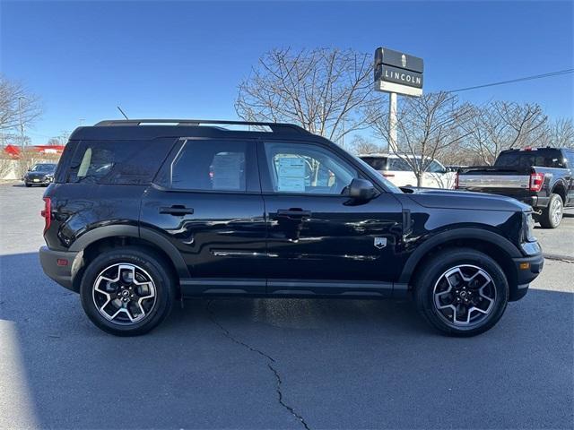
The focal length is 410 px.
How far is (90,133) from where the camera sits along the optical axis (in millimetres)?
3816

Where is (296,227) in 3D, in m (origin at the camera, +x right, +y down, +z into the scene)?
(0.08, 0.12, 3.64)

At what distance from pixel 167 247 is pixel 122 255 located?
1.38ft

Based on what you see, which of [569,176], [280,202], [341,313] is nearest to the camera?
[280,202]

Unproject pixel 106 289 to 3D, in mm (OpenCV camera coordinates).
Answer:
(-1655, 686, 3750)

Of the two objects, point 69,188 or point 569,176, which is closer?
point 69,188

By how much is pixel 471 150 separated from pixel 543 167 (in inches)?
461

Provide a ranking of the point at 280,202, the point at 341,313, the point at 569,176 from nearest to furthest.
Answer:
the point at 280,202 → the point at 341,313 → the point at 569,176

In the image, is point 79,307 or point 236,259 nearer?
point 236,259

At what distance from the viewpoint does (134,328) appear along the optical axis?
372 centimetres

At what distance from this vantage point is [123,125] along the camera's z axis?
3.86 m

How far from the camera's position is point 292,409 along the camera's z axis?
2.68 metres

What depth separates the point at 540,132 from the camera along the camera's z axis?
20.5m

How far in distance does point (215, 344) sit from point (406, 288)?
1790mm

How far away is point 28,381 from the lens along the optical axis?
3.00m

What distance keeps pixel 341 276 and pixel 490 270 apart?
135 cm

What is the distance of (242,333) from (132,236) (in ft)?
4.42

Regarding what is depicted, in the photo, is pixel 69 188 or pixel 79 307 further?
pixel 79 307

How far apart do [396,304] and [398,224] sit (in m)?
1.43

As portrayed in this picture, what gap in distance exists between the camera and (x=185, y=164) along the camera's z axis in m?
3.77

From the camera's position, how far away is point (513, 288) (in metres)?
3.83

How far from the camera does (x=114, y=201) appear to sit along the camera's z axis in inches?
144

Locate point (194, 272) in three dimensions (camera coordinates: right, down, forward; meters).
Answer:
(-0.85, 0.53, 3.73)
